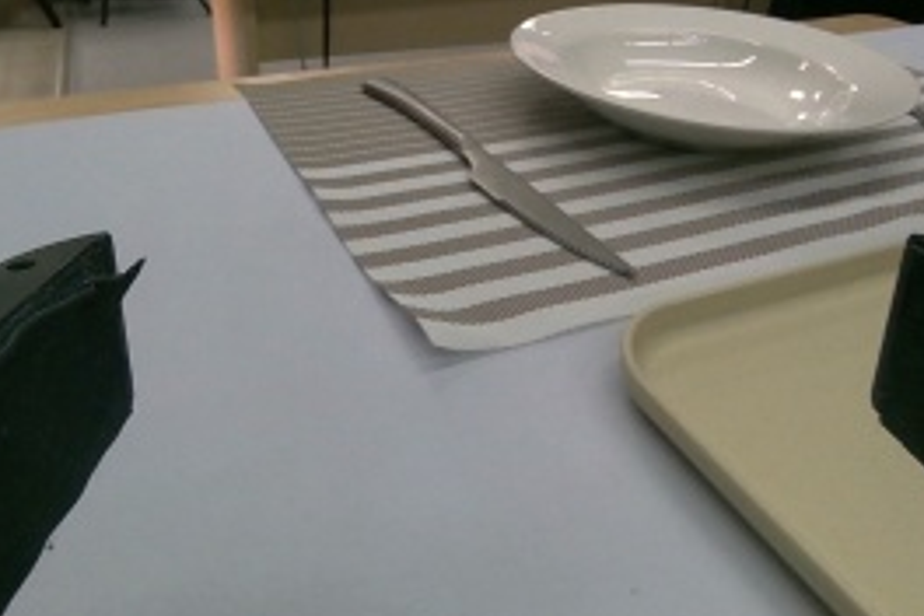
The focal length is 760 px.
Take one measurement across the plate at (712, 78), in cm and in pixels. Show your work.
Actual size ~ 19.3 cm
Opposite edges: (527, 64), (915, 94)
Size in pixels = sqrt((915 - 527)**2 + (94 - 64)**2) = 389 px
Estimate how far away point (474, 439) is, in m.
0.216
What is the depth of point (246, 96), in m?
0.447
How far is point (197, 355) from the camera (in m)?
0.243
